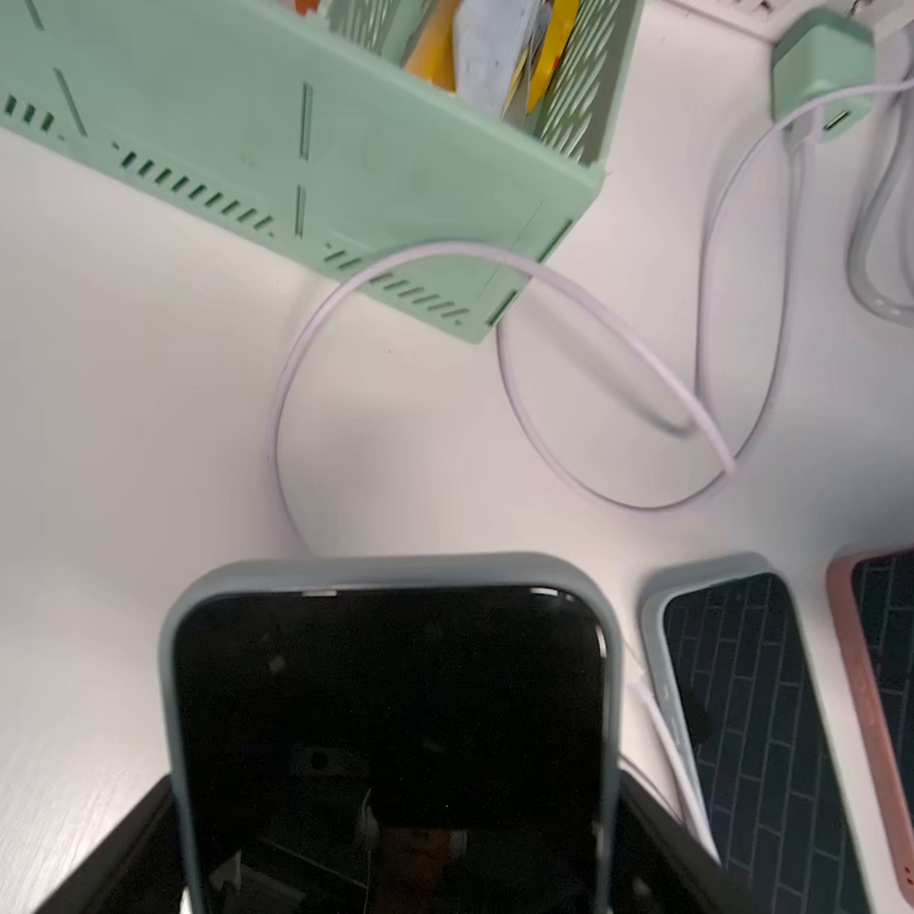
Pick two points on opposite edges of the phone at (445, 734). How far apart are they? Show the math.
True size ≈ 6.7 cm
Edge pixels: (169, 734), (617, 734)
Apparent size = 617 - 169 = 448 px
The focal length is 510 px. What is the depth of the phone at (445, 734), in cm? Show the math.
Distance = focal length * true size / apparent size = 510 * 6.7 / 448 = 7.6 cm
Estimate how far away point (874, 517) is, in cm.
25.4
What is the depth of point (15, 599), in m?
0.168
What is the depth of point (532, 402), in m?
0.222
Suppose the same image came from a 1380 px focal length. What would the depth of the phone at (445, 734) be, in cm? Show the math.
Distance = focal length * true size / apparent size = 1380 * 6.7 / 448 = 20.6 cm
